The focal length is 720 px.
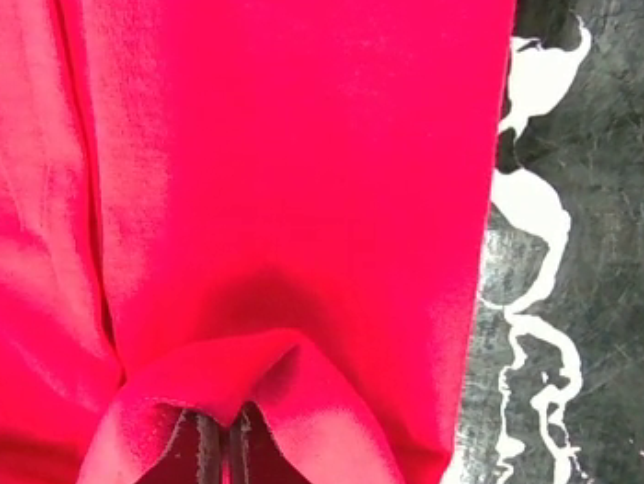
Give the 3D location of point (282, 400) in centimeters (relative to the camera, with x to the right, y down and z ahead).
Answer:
(-1.0, 3.9, 17.6)

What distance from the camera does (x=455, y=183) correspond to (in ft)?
0.540

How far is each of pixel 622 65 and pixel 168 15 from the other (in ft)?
0.307

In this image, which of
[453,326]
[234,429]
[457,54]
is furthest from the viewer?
[453,326]

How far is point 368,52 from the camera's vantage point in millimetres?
157

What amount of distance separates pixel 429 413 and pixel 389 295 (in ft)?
0.116

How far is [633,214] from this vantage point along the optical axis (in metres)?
0.168

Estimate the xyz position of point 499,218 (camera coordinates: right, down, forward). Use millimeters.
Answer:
(40, -5, 172)

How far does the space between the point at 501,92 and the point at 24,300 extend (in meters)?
0.134

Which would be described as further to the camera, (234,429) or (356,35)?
(356,35)

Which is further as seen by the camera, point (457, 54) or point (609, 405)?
point (609, 405)

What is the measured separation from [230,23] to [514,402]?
118mm

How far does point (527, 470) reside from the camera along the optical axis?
20.1 centimetres

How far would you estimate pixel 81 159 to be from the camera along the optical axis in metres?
0.173

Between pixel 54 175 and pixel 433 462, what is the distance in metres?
0.125

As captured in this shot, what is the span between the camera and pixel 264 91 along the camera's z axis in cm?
16.4

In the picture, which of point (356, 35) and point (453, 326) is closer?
point (356, 35)

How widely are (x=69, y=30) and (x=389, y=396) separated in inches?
4.67

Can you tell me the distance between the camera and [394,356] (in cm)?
18.4

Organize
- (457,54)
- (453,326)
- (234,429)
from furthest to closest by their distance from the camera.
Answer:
1. (453,326)
2. (457,54)
3. (234,429)

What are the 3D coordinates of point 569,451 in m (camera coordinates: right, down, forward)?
(0.066, 0.056, 0.196)

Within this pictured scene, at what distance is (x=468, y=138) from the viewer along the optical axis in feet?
0.526

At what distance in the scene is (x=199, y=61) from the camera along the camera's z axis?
0.528 ft
